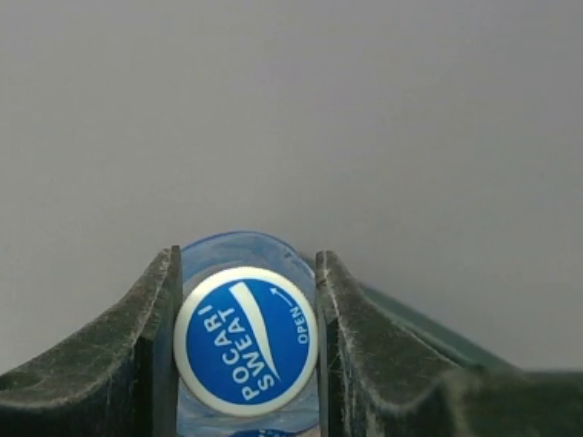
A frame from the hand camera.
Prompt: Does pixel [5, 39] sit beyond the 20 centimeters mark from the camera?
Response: yes

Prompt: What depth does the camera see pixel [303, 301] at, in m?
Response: 0.124 meters

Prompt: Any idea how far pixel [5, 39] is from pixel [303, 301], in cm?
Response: 32.0 centimeters

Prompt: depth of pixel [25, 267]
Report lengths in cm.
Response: 44.2 centimeters

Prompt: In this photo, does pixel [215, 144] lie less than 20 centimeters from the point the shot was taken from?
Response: no

